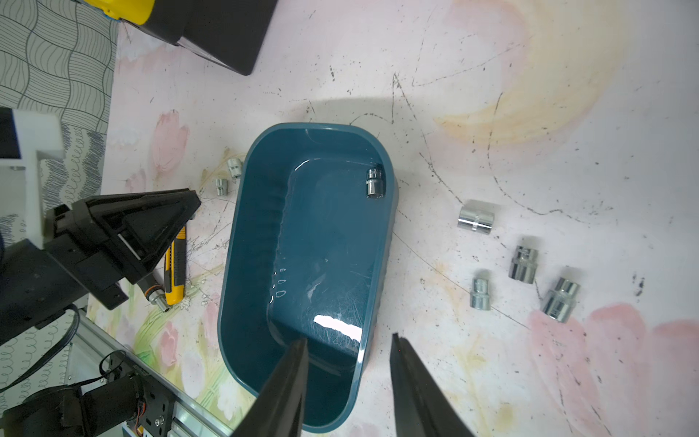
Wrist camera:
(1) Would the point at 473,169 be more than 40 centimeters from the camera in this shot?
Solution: nope
